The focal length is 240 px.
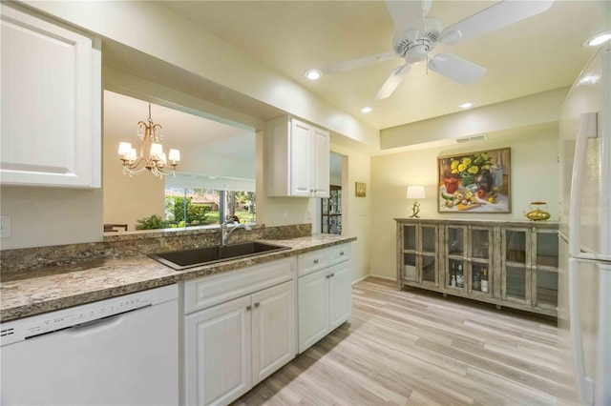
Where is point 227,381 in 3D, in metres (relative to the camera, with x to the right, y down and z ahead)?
(-0.47, 1.07, 1.43)

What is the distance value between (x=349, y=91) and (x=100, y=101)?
6.77ft

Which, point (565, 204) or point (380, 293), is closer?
point (565, 204)

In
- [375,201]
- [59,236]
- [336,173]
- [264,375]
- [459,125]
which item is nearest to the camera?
[59,236]

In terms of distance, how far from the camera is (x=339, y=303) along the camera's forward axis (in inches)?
93.6

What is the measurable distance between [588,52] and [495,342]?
8.30 ft

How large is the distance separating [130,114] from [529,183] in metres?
5.34

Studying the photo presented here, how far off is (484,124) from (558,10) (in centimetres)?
155

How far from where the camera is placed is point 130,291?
1045 mm

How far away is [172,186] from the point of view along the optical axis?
224 inches

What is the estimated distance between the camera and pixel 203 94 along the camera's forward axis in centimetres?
191

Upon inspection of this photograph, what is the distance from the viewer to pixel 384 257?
4098mm

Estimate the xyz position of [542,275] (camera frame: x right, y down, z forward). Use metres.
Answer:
(2.67, 0.82, 2.69)

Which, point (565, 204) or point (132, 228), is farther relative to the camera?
point (132, 228)

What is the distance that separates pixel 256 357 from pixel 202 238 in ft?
3.19

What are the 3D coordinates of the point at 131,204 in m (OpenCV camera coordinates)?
(-3.51, 0.03, 4.81)

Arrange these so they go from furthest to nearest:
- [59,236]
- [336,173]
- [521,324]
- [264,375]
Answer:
1. [336,173]
2. [521,324]
3. [264,375]
4. [59,236]

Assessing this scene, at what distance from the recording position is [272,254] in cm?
168

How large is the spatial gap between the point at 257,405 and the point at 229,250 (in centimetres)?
109

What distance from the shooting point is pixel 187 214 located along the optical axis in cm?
602

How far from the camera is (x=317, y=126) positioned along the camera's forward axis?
2.67 m

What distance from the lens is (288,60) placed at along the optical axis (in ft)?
6.57

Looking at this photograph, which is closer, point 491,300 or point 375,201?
point 491,300
